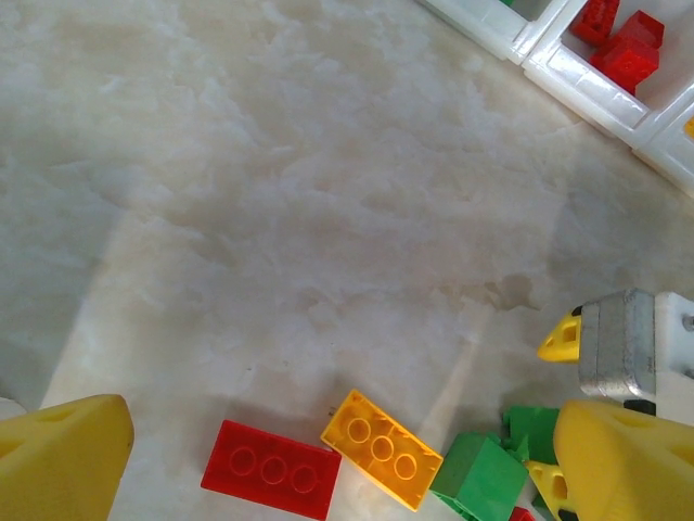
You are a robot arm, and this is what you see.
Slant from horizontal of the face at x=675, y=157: 52 deg
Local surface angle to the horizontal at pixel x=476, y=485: 1 deg
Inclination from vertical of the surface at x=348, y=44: 90 deg
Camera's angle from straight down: 24 deg
